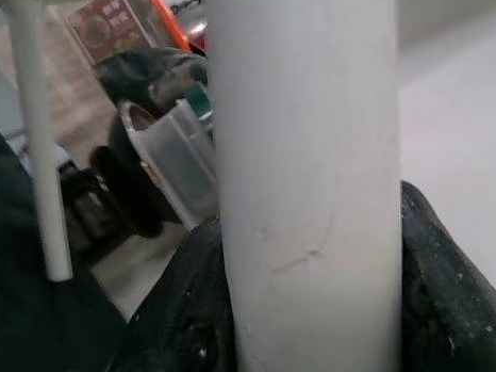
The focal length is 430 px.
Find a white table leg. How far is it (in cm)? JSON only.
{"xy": [300, 132], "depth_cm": 5.8}
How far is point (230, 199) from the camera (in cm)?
6.6
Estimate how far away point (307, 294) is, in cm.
6.0
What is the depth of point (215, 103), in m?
0.07
